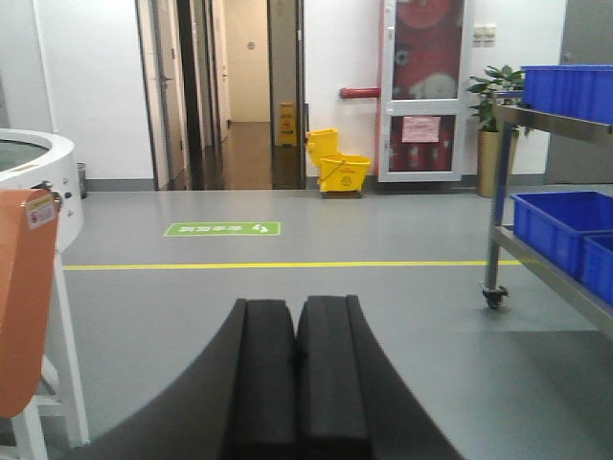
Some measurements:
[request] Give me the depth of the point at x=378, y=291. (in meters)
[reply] 2.26 m.
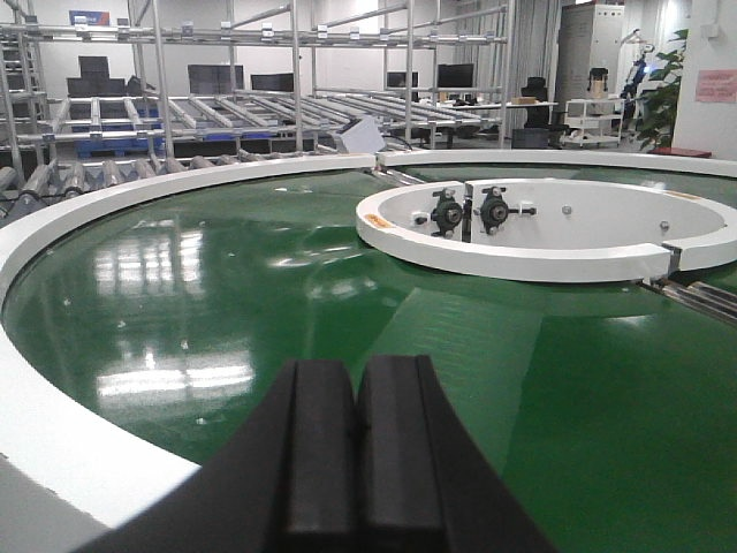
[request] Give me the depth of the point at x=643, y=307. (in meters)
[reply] 0.65 m.
